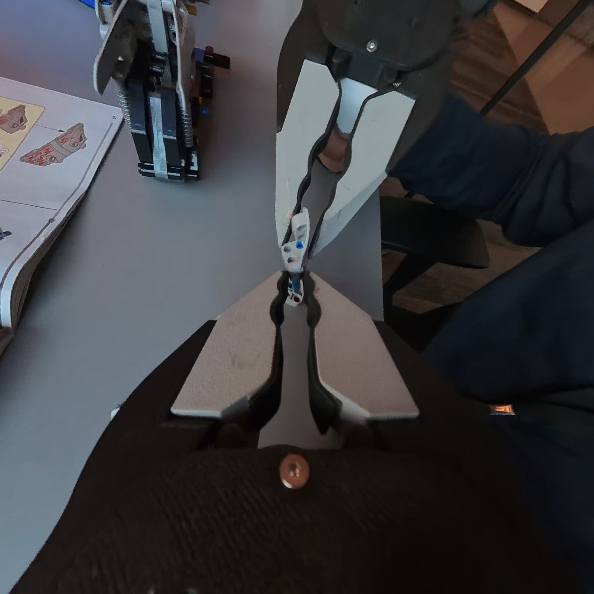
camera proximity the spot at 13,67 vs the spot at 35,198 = The spot at 35,198
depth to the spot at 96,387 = 13.5 cm
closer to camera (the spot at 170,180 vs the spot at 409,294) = The spot at 170,180
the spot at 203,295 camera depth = 17.0 cm
